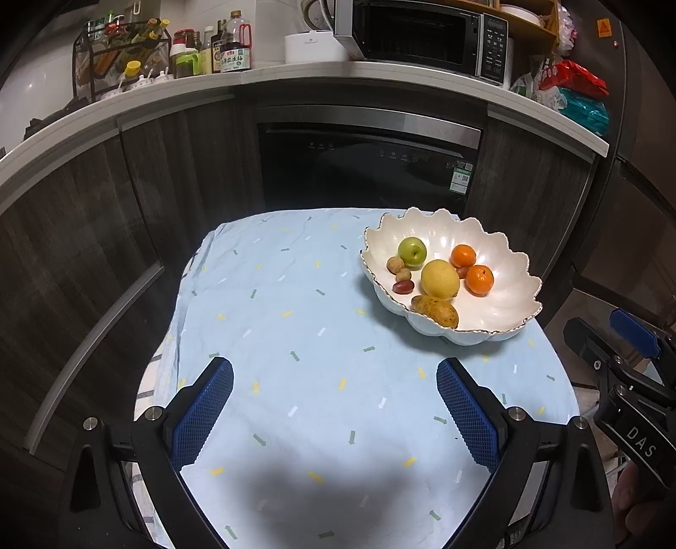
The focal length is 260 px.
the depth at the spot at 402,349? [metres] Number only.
0.310
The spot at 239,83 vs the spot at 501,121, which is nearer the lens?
spot at 501,121
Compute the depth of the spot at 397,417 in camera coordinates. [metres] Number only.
0.245
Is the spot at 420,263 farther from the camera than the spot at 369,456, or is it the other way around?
spot at 420,263
